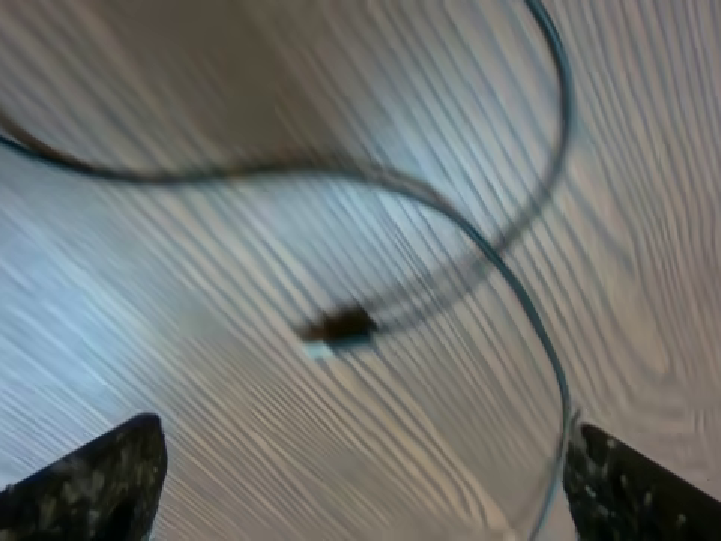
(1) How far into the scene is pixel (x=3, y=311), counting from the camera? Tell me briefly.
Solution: Somewhere near 7.4 inches.
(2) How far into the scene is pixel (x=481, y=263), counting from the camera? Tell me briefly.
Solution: Somewhere near 8.3 inches.
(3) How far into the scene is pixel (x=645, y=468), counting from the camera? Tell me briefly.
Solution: Somewhere near 2.8 inches.
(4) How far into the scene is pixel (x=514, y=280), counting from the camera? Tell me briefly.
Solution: Somewhere near 8.6 inches.
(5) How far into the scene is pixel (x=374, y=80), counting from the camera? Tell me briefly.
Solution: Somewhere near 6.7 inches.
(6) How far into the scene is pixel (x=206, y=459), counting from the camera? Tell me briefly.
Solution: Somewhere near 9.3 inches.
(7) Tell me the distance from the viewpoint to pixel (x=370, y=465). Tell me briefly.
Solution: Depth: 10.1 inches.
